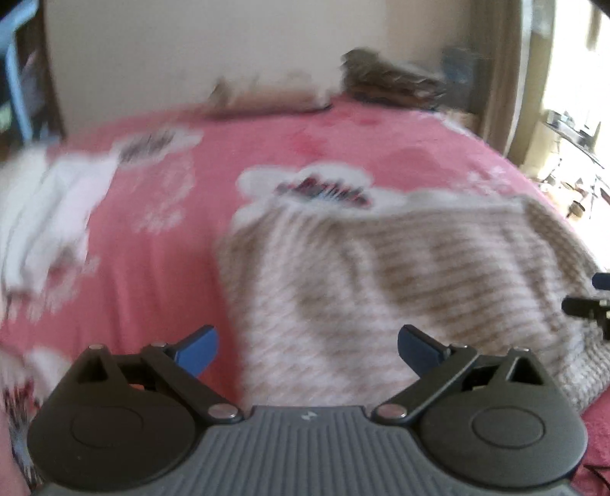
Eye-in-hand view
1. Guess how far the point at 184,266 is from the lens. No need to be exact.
27 cm
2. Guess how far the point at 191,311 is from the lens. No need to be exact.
23 cm
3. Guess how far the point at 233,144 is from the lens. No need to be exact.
50 cm
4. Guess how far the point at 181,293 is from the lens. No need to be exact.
25 cm
